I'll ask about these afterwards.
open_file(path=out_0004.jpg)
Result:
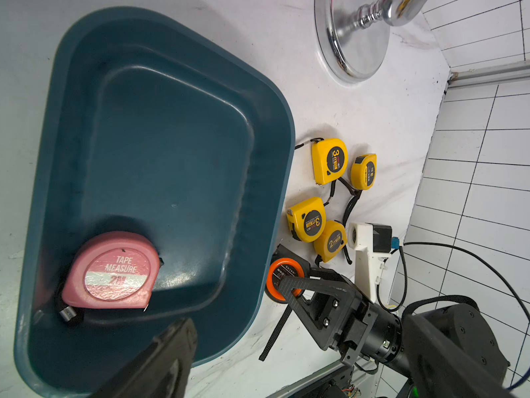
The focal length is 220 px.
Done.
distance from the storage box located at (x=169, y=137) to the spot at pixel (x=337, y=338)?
roughly 24.9 cm
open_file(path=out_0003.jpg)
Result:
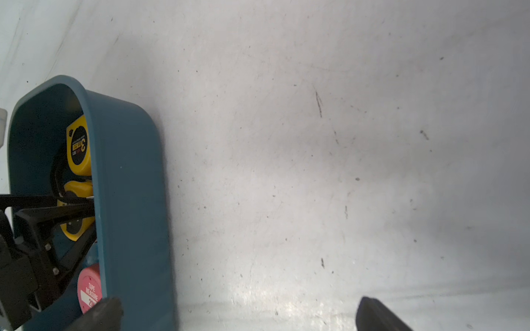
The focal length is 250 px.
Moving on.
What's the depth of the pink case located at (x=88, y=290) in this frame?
roughly 22.8 cm
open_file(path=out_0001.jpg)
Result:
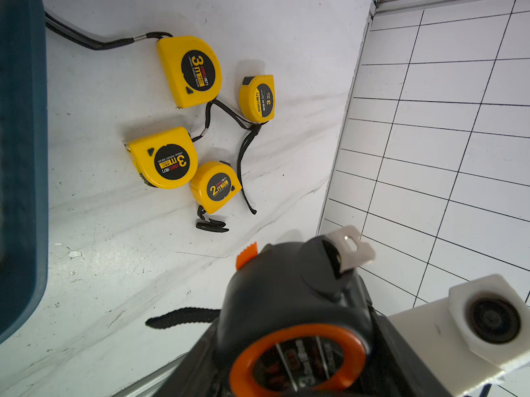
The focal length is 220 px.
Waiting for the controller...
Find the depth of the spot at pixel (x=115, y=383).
roughly 30.7 cm
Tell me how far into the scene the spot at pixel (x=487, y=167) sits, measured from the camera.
roughly 40.2 cm
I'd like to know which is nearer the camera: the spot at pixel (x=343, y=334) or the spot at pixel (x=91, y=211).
the spot at pixel (x=343, y=334)
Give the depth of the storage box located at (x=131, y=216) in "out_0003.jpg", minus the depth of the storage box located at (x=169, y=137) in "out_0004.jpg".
-5.4 cm
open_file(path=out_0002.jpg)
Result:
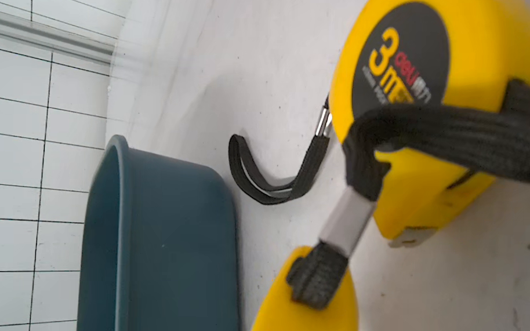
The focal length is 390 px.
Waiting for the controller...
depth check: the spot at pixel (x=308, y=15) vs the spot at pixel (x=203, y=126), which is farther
the spot at pixel (x=203, y=126)
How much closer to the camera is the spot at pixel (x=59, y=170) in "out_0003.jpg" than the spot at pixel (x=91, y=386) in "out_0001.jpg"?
4.6 cm
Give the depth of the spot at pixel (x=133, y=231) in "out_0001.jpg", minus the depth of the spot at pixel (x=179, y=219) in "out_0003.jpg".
6.8 cm
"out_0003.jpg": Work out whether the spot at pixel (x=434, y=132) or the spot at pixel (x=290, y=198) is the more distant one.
the spot at pixel (x=290, y=198)
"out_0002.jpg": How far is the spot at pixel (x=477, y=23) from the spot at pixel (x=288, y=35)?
roughly 12.9 cm
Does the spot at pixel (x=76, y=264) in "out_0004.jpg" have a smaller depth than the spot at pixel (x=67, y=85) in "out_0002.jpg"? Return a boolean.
true
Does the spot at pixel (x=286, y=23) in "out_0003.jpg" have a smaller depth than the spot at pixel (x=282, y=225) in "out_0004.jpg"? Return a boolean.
true
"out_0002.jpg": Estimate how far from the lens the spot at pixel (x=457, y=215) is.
roughly 10.6 cm
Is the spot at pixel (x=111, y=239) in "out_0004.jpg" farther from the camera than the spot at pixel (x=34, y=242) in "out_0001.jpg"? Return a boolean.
true
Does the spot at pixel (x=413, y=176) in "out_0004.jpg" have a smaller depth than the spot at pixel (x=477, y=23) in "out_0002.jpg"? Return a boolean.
false
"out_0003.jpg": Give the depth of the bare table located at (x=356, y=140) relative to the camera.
roughly 13.9 cm
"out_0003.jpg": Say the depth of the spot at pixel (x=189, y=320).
roughly 19.9 cm
